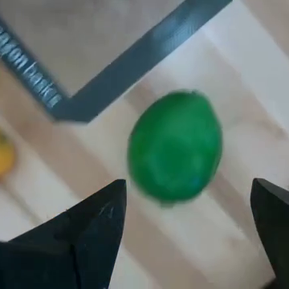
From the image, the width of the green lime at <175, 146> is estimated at 7 cm.
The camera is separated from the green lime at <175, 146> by 18 cm.
